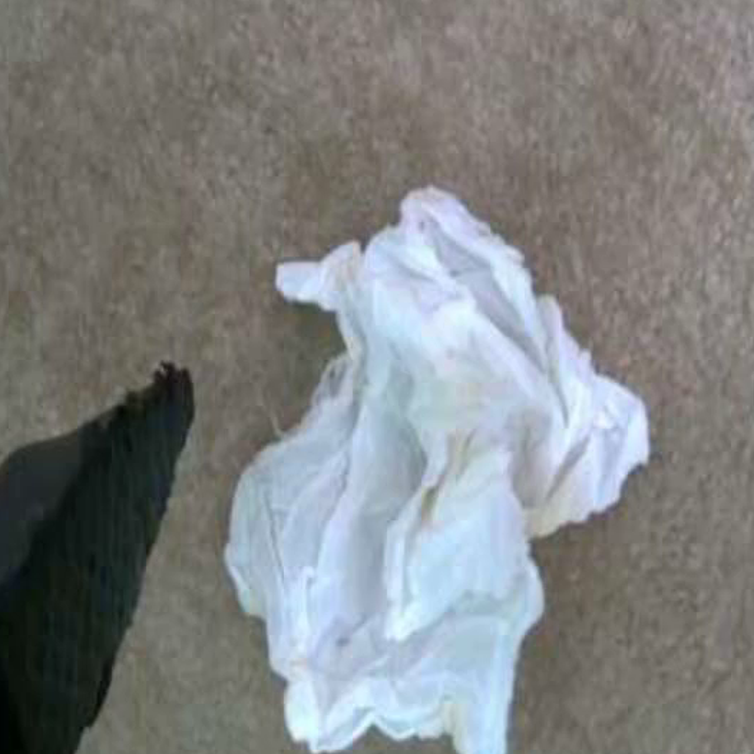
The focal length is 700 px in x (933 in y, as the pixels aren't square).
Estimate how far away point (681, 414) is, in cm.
18.1
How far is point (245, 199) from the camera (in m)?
0.209
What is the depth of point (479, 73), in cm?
20.4
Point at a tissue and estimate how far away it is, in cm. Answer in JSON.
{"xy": [427, 552], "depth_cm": 15.9}
